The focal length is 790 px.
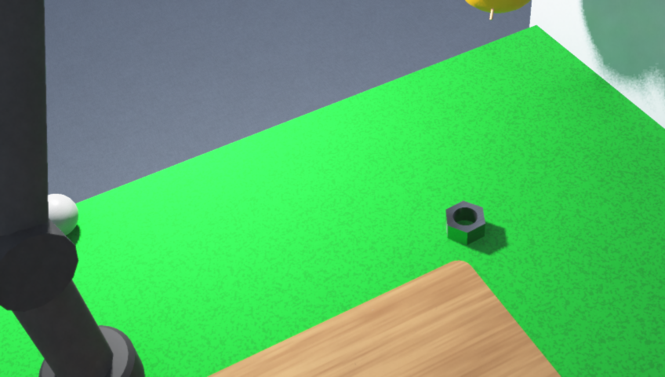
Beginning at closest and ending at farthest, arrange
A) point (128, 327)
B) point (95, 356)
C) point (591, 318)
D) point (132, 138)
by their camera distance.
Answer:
point (95, 356)
point (591, 318)
point (128, 327)
point (132, 138)

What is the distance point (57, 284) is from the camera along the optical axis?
1.610 feet

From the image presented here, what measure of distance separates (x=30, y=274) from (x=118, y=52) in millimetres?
1717

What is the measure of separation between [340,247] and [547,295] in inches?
7.03

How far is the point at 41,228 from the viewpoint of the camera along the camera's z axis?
0.47m

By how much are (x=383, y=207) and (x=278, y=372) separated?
187 mm

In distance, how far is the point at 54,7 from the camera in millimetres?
2282

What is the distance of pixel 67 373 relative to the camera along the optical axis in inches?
22.01

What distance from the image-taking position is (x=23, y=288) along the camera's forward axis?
47.3 centimetres

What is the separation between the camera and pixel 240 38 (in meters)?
2.08

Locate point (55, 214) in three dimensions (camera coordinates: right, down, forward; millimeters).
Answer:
(-248, 24, 704)

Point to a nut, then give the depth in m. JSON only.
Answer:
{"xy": [466, 214], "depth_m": 0.689}

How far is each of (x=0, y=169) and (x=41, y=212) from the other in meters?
0.04

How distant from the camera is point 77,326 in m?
0.54

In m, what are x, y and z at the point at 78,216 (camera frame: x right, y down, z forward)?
(-0.235, 0.026, 0.729)

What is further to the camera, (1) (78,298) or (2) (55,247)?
(1) (78,298)

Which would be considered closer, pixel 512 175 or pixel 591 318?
pixel 591 318

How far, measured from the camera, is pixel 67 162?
1806mm
